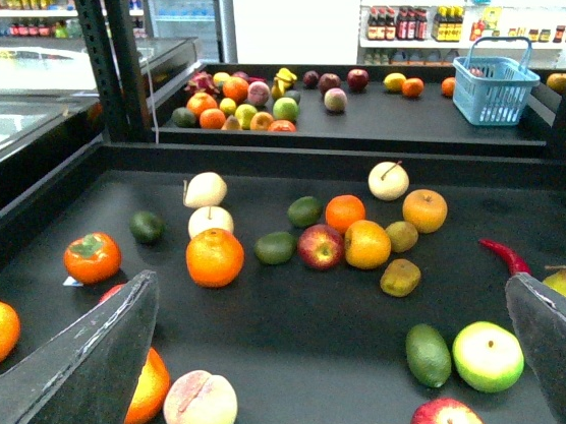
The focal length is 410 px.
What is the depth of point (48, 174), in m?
0.880
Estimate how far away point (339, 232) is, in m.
0.799
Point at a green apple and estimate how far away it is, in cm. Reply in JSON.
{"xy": [490, 356], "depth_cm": 51.1}
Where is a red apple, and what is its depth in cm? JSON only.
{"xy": [322, 246], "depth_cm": 70.4}
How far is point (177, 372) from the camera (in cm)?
55.8
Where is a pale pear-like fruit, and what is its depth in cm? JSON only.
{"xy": [206, 188], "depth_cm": 86.4}
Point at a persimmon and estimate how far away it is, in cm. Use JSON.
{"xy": [92, 257], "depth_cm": 66.2}
